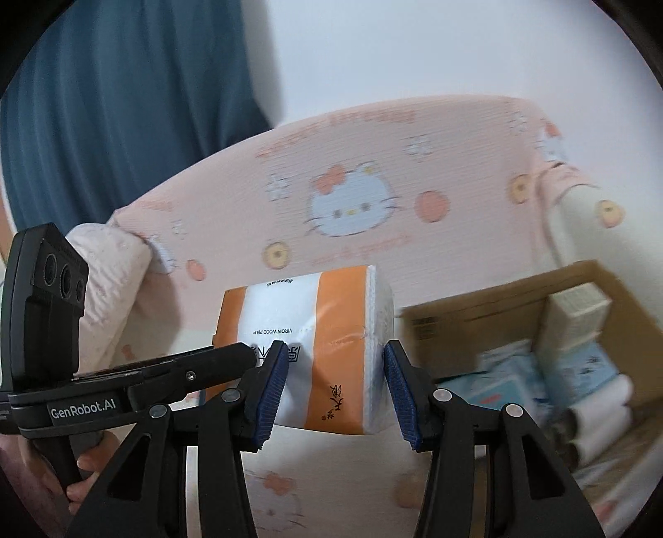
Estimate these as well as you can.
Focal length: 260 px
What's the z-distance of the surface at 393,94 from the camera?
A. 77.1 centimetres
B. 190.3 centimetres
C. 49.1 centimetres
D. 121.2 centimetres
C

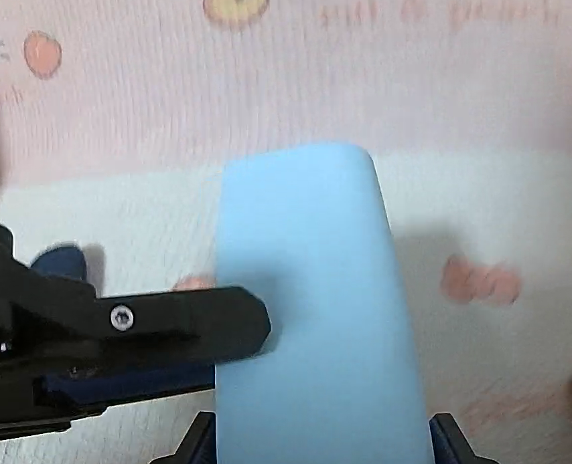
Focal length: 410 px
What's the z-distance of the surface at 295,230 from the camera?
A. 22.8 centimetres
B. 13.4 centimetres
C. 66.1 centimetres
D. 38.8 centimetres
B

